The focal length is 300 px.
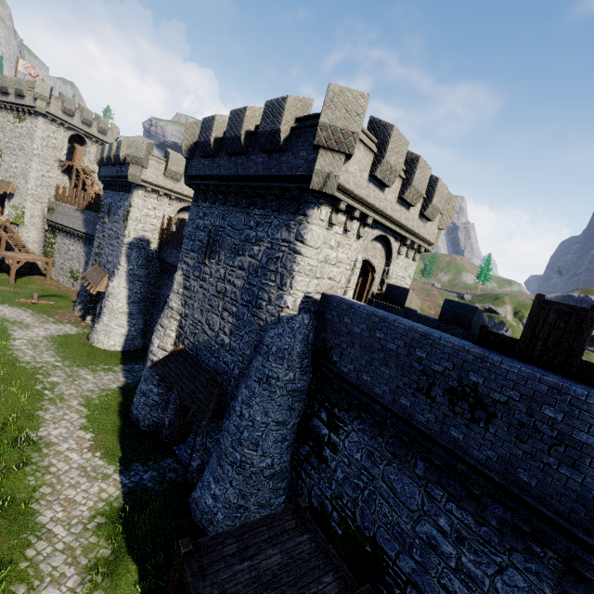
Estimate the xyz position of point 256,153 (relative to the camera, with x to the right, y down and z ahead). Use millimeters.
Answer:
(-1685, -5986, 12398)

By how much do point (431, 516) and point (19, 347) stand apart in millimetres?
27739

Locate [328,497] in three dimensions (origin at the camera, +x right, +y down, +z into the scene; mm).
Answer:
(1154, 7424, 11023)

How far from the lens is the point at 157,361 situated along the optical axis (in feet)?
53.0

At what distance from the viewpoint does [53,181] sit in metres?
39.6

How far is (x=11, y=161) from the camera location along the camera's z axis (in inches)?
1486

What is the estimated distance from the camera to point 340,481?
35.1ft

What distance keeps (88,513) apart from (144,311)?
1805 cm

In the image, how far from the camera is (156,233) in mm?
25906

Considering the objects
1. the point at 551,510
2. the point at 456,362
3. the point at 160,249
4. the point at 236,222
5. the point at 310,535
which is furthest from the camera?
the point at 160,249

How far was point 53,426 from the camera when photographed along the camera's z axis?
1529 cm

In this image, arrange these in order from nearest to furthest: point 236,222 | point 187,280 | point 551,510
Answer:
point 551,510 → point 236,222 → point 187,280

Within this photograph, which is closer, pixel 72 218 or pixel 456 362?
pixel 456 362

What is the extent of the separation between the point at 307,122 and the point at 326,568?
13.9 m

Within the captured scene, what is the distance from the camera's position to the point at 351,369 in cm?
1032

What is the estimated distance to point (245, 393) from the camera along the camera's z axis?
11.6 meters

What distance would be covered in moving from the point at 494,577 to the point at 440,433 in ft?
10.3

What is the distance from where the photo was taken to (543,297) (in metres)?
7.17

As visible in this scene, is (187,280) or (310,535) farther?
(187,280)

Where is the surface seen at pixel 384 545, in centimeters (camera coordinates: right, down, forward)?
(267, 756, 904)

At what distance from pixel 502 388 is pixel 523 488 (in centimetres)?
202

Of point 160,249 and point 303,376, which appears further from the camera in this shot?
point 160,249

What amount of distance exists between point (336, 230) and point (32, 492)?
51.7 ft
